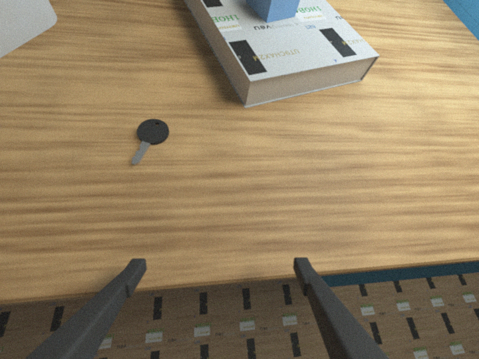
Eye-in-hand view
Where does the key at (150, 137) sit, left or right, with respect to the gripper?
Left.
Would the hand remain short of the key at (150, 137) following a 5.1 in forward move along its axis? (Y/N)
N.
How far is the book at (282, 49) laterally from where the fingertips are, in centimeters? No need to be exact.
Right by 6 cm.
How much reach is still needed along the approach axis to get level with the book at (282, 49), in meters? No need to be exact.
About 0.14 m.
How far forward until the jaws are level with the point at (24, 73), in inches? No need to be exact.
About 5 in.
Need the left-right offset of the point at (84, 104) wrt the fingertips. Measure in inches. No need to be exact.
Left by 5 in.
